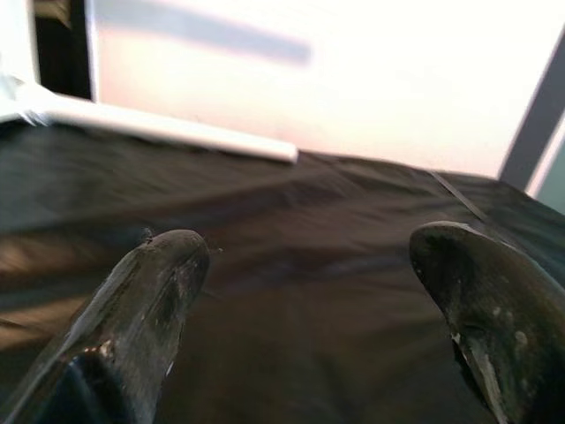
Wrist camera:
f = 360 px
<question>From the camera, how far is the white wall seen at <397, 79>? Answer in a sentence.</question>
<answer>The white wall seen at <397, 79> appears at a camera distance of 0.583 meters.</answer>
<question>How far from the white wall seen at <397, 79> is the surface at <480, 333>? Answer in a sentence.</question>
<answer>The estimated distance from the white wall seen at <397, 79> to the surface at <480, 333> is 0.584 meters.</answer>
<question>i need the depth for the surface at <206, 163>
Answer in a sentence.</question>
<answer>Along the camera's viewing axis, the surface at <206, 163> is 0.438 meters out.</answer>
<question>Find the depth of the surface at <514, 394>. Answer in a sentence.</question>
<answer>The depth of the surface at <514, 394> is 0.062 meters.</answer>
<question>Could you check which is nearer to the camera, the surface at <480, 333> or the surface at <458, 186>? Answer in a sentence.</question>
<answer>Looking at the surface at <480, 333> and the surface at <458, 186>, the camera sits closer to the surface at <480, 333>.</answer>
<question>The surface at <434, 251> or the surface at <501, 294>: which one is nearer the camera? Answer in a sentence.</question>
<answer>Out of the surface at <434, 251> and the surface at <501, 294>, closest to the camera is the surface at <501, 294>.</answer>
